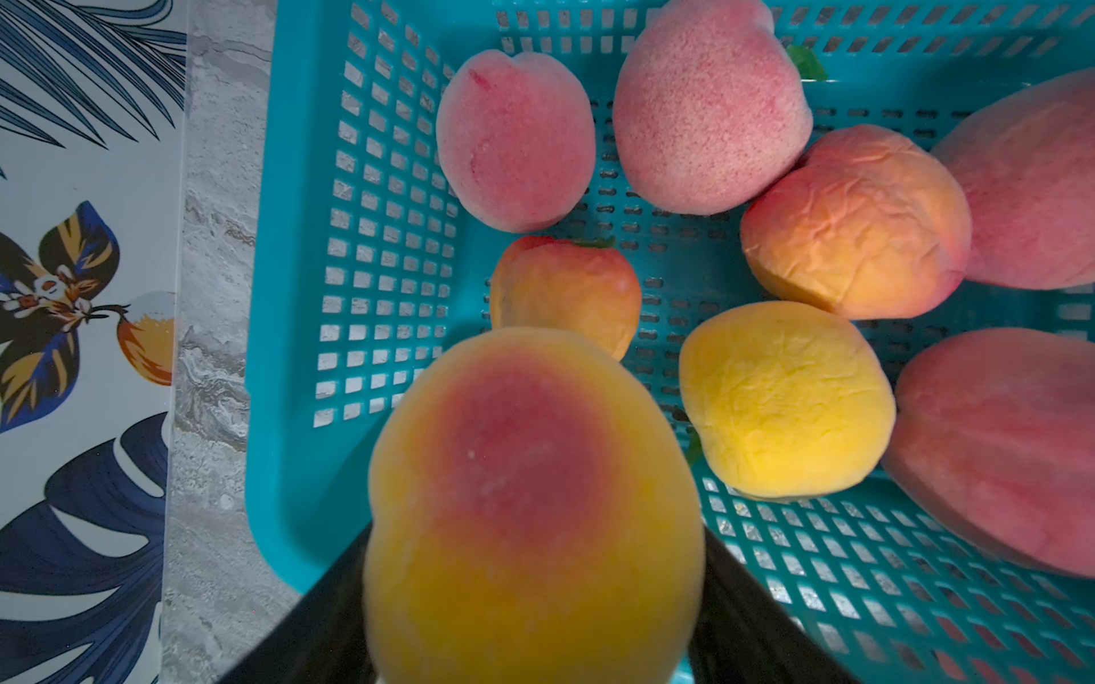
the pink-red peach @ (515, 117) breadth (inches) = 3
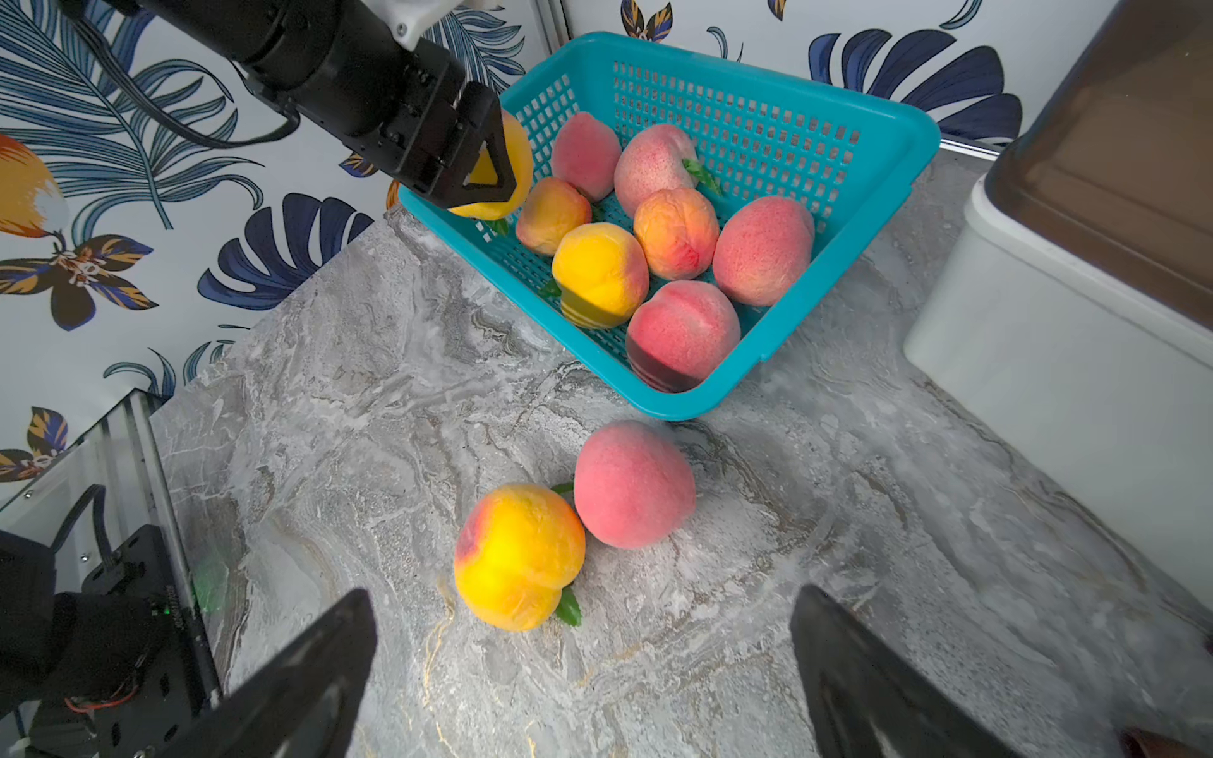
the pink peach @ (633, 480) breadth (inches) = 3
